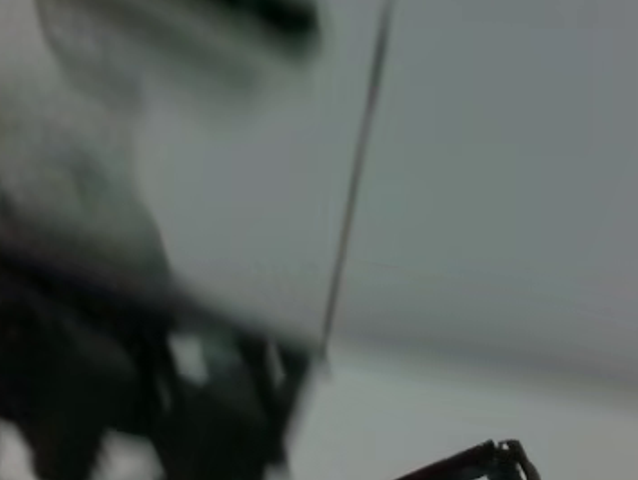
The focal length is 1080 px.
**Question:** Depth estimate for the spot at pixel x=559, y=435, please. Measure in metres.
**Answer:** Depth: 0.706 metres.

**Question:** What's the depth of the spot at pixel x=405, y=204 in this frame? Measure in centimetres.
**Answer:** It's roughly 74.1 centimetres from the lens.

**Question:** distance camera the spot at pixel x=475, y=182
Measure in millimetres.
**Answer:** About 734 millimetres.

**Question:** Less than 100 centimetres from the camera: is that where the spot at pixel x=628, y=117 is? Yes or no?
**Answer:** yes

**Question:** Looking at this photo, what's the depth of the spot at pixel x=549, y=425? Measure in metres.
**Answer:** Roughly 0.717 metres.

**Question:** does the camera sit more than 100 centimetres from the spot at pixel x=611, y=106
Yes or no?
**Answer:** no

